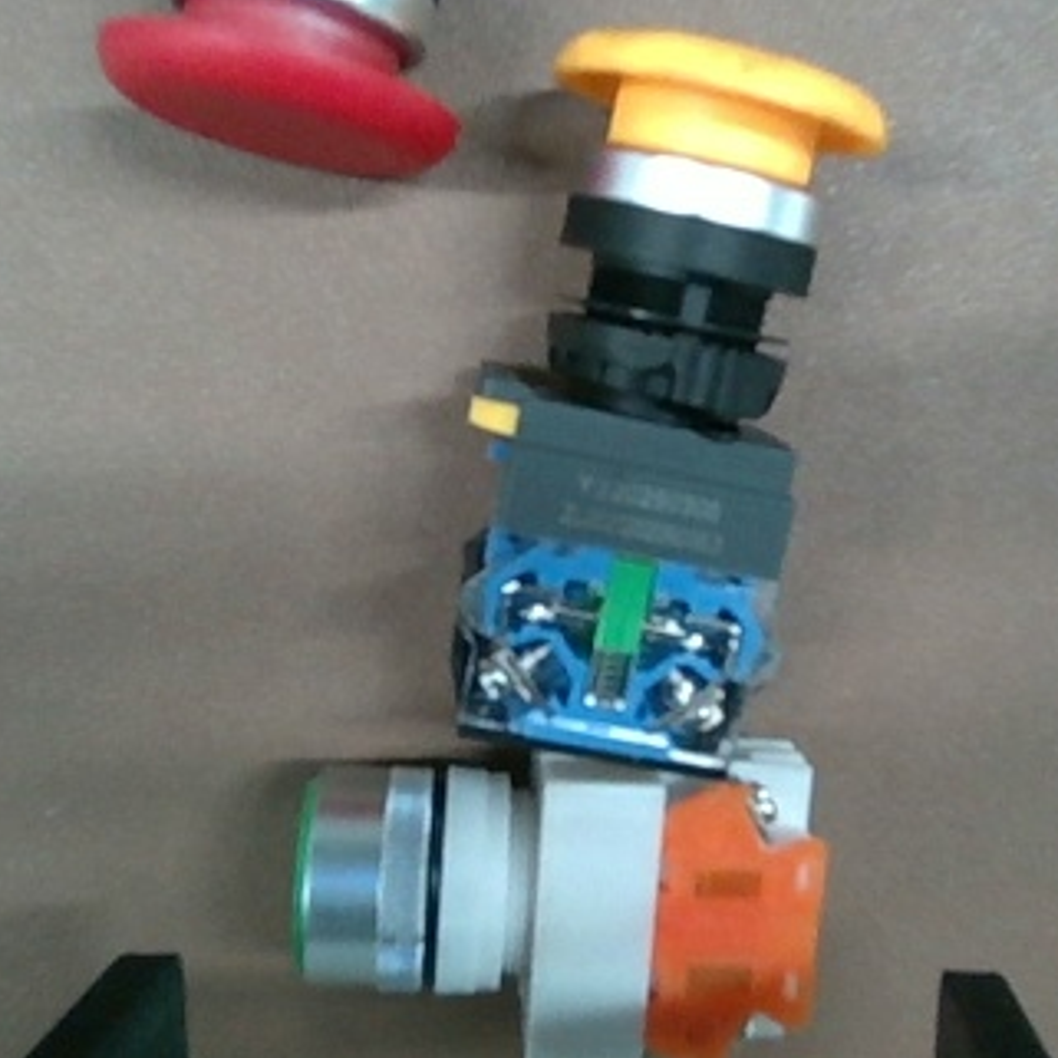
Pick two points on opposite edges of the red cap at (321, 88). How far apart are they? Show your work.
Actual size: about 3.5 cm
Edges: (117, 20), (455, 133)
Size in the image = sqrt((455 - 117)^2 + (133 - 20)^2) = 356 px
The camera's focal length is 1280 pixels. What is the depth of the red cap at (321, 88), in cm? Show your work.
Distance from the camera = focal length * actual size / size in the image = 1280 * 3.5 / 356 = 12.6 cm
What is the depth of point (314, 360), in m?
0.161
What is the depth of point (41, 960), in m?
0.169
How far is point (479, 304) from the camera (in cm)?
16.3
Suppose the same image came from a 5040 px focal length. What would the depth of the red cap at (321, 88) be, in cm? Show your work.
Distance from the camera = focal length * actual size / size in the image = 5040 * 3.5 / 356 = 49.6 cm
